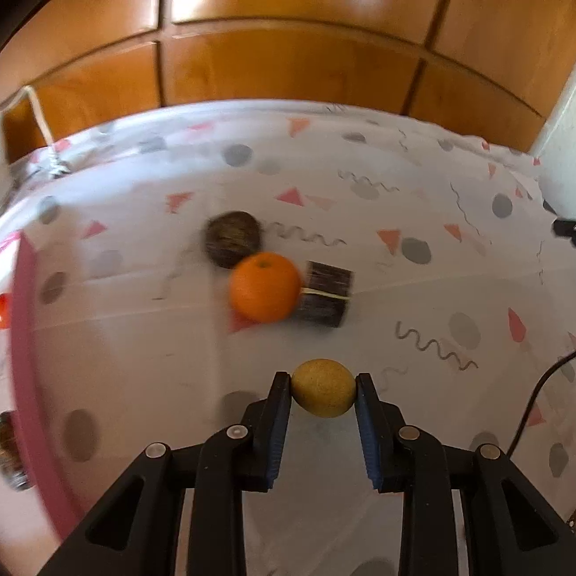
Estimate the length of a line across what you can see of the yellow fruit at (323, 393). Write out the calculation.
Real size ≈ 2.6 cm
Endpoints: (323, 359), (323, 418)
Size in pixels = 418 - 359 = 59 px
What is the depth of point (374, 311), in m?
0.181
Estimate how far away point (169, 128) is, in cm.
25.2
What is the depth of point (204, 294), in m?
0.163
